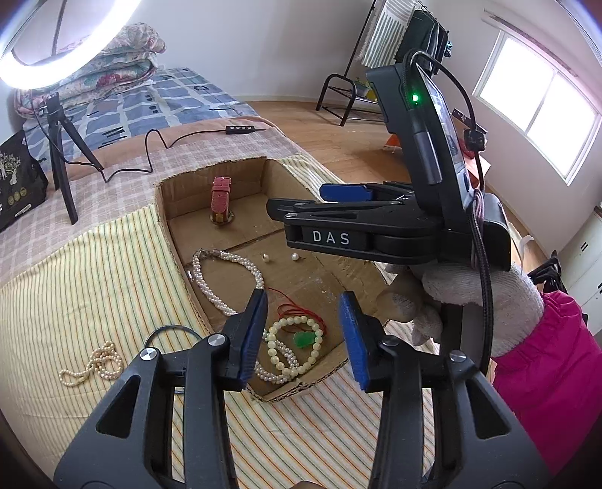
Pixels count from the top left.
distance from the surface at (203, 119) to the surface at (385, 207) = 0.591 meters
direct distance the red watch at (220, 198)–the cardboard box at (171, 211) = 0.078 meters
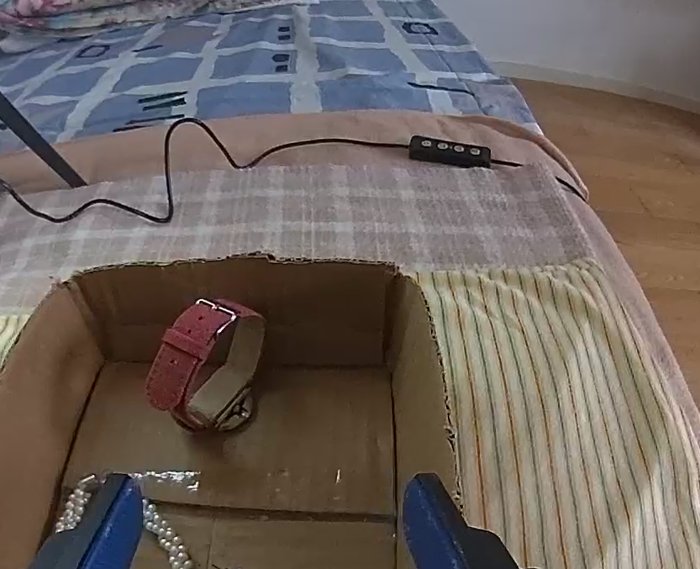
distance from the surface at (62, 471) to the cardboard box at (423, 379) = 0.169 meters
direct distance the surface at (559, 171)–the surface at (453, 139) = 0.101 meters
